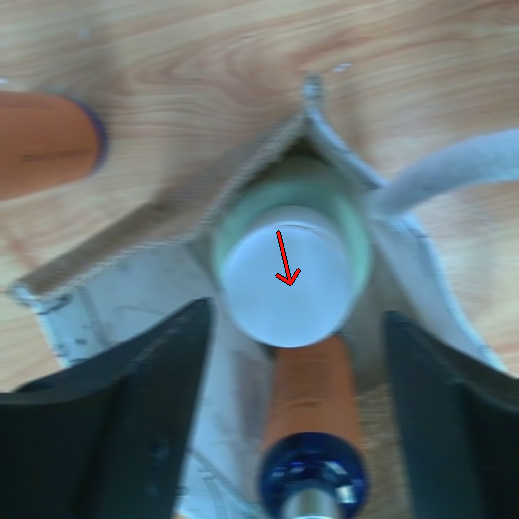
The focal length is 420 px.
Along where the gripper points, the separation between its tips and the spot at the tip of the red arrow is 0.3 inches.
